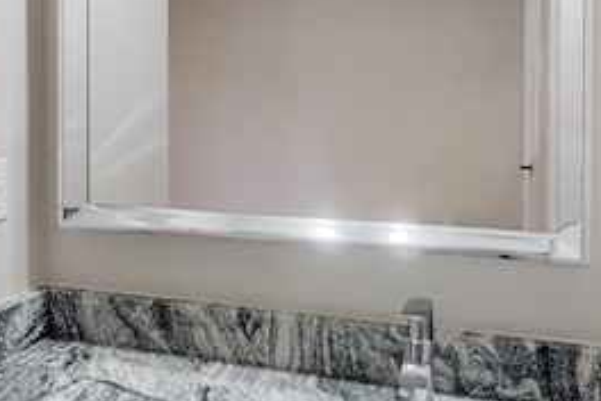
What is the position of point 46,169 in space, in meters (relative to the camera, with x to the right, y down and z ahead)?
(-0.52, -0.06, 1.35)

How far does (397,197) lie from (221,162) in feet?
1.05

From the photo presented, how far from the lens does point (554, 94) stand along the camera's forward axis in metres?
1.11

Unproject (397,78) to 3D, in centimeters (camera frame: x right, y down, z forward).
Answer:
(16, -21, 116)

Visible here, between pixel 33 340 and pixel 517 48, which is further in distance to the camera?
pixel 33 340

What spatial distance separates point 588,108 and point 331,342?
0.56 meters

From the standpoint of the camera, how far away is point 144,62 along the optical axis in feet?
4.22

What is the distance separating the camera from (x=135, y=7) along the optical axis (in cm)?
128

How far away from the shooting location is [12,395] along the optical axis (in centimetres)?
113

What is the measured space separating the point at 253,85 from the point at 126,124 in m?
0.28

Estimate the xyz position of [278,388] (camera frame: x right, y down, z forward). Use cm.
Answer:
(-4, 30, 119)

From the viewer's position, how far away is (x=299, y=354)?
1.25 metres

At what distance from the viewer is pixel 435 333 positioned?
1185mm

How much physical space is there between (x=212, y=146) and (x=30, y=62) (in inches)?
16.2

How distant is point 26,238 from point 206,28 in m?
0.55

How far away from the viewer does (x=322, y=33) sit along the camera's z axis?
1.18 meters

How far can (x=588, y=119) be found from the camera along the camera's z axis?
3.61 ft

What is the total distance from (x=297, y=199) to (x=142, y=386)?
0.41 metres

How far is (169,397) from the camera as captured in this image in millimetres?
1154
